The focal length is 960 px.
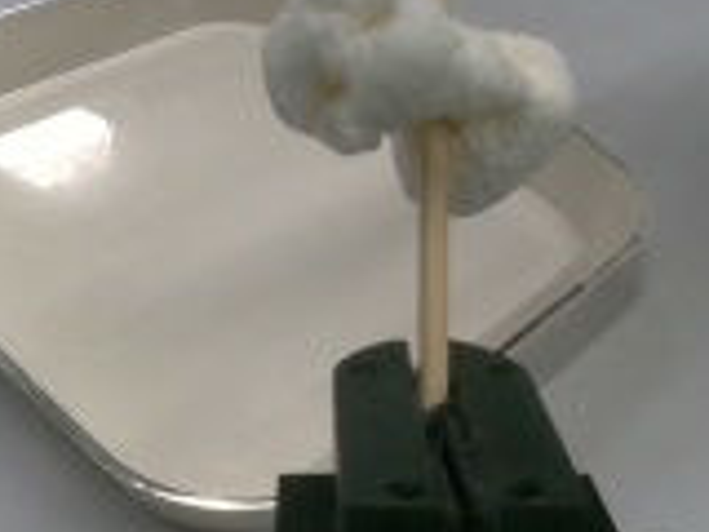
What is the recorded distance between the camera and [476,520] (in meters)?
0.077

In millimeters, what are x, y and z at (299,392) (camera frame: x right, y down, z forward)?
(-11, 25, 187)

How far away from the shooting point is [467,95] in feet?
0.334

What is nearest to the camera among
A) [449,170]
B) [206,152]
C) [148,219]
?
[449,170]

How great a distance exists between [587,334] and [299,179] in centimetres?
7.8

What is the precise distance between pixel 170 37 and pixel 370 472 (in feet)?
0.711

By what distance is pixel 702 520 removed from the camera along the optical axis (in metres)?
0.183

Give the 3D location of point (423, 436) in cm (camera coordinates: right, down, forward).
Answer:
(0.6, 1.6, 9.0)

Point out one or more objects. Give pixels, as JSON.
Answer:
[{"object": "thin wooden skewer", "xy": [436, 281]}]

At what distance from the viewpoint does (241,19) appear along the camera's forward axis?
28.6 cm

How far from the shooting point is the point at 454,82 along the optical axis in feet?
0.329

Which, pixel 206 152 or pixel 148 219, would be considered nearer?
pixel 148 219

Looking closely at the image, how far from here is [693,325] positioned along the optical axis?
226mm

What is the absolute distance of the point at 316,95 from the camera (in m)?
0.107

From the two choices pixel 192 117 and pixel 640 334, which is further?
pixel 192 117

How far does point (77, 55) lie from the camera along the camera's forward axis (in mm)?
255

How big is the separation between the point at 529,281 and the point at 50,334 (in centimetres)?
10.7

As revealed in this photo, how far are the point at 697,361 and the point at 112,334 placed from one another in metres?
0.129
